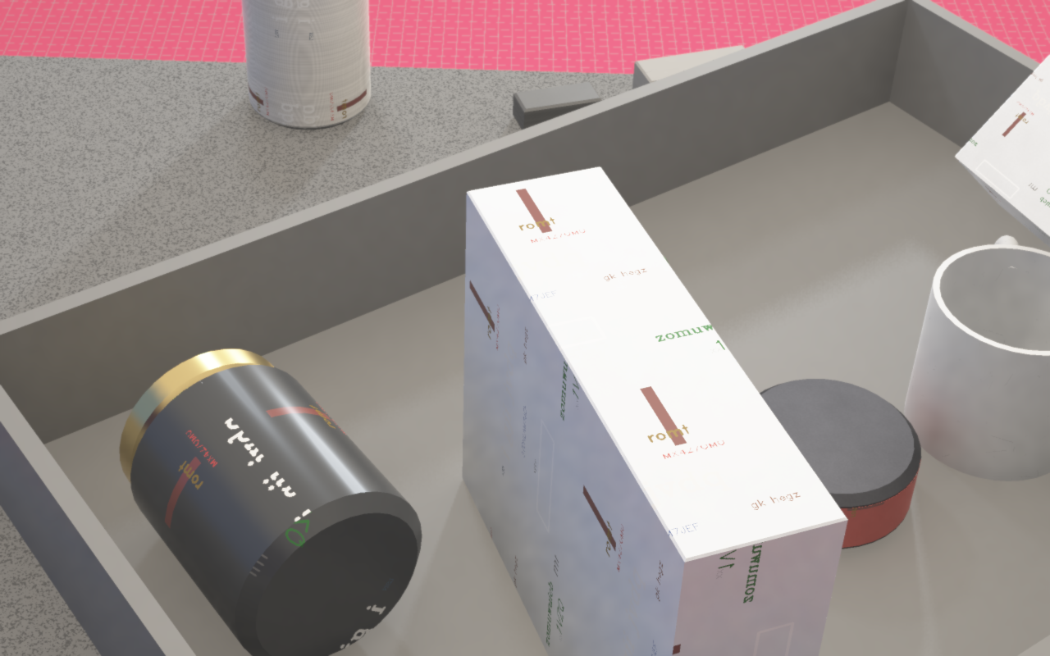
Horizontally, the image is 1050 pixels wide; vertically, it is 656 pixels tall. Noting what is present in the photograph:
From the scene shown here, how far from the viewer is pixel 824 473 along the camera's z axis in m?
0.779

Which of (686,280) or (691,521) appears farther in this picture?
(686,280)

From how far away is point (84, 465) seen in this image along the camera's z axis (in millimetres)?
817

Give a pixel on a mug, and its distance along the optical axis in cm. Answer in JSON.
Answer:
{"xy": [979, 378], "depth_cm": 79.8}

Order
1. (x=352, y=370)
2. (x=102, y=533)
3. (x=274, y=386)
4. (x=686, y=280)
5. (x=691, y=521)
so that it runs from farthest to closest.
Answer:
(x=686, y=280) → (x=352, y=370) → (x=274, y=386) → (x=102, y=533) → (x=691, y=521)

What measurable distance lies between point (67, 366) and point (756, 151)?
432 millimetres

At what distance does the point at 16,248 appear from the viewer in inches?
37.31

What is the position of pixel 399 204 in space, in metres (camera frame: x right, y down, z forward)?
(-0.063, -0.062, 0.881)

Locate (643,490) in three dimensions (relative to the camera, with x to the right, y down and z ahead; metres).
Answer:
(0.040, 0.054, 0.584)

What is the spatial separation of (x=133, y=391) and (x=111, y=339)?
0.036m

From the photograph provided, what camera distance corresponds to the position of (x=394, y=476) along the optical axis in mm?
818

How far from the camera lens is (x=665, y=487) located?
58.5 cm

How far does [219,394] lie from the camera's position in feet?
2.390

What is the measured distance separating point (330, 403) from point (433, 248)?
10.9 cm

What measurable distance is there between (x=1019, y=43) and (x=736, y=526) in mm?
2274

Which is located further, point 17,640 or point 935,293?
point 935,293

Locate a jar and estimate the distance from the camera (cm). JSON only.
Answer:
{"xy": [268, 505], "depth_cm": 68.5}

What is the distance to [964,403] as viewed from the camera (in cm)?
81.0

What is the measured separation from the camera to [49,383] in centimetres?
80.9
